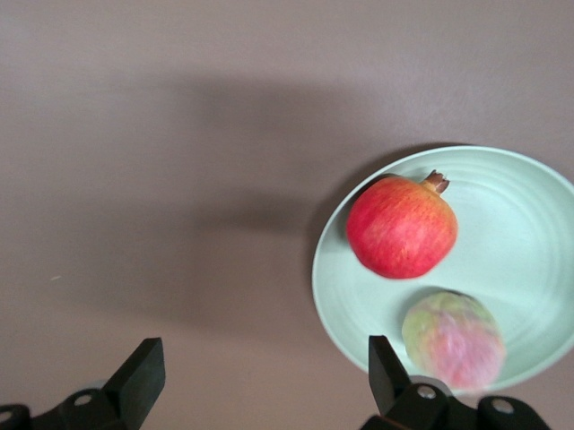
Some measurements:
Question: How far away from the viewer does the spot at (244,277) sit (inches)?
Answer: The depth is 13.4 in.

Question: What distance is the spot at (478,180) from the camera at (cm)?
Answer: I'd say 27.5 cm.

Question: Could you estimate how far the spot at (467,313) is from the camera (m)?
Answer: Close to 0.272 m.

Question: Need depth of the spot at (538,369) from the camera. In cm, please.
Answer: I'd say 29.1 cm.

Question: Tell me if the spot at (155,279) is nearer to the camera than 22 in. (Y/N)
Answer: Y

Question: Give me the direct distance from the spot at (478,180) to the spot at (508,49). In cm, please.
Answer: About 9.7 cm apart.

